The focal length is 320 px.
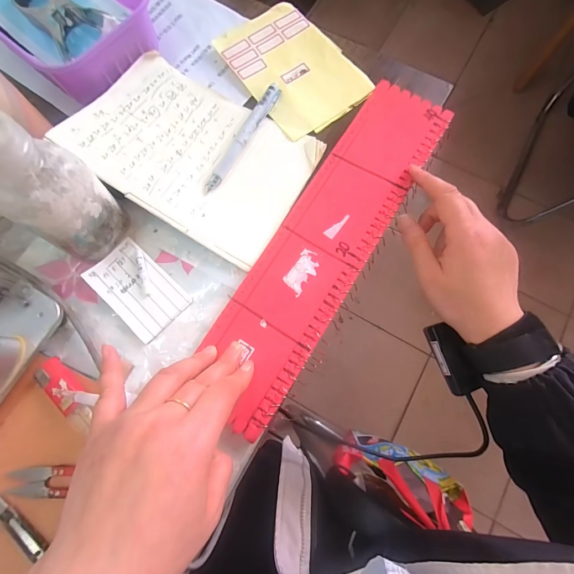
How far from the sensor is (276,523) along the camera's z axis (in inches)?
13.57

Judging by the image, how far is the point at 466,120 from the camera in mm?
1134

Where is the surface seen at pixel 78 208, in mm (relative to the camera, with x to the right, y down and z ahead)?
(-155, -59, 241)

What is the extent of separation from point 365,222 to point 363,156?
0.067 meters

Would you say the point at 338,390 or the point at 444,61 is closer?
the point at 338,390

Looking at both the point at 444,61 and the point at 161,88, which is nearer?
the point at 161,88

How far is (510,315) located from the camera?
0.268 meters

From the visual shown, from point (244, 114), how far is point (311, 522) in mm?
435

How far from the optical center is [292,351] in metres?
0.264

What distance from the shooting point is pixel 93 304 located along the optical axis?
0.287 meters

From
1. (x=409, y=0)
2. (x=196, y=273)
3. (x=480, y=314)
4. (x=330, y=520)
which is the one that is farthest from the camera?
(x=409, y=0)

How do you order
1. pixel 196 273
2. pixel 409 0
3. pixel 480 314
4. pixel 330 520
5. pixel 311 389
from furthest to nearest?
1. pixel 409 0
2. pixel 311 389
3. pixel 330 520
4. pixel 196 273
5. pixel 480 314

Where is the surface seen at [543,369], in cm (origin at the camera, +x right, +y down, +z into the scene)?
(19.7, 6.3, 24.8)

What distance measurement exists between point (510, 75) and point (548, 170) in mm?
354

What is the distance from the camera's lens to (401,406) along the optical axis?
2.979ft

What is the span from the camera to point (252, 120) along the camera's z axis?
0.315 metres

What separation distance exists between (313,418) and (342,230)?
28.56 inches

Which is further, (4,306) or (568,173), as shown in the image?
(568,173)

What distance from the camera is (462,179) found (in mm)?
1038

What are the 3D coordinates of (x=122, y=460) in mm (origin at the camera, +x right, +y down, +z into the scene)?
(-89, 95, 176)

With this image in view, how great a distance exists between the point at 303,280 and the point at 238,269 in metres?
0.060

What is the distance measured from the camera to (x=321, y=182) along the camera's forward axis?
0.979 feet

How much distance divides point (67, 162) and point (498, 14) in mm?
1558
